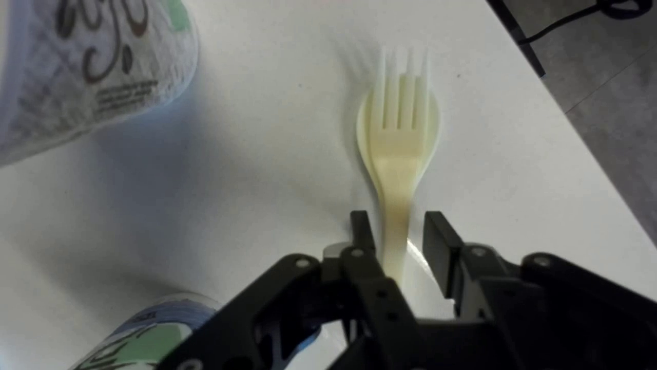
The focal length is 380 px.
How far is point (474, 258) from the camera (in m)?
0.12
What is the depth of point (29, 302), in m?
0.20
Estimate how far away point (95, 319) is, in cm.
19.9
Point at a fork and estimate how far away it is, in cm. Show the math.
Position in the image: (398, 144)
Edges: (371, 165), (424, 165)
Size in the image = 424 - 371 = 53 px
Actual size ≈ 2.4 cm
Distance = focal length × actual size / size in the image = 380 × 2.4 / 53 = 17.2 cm
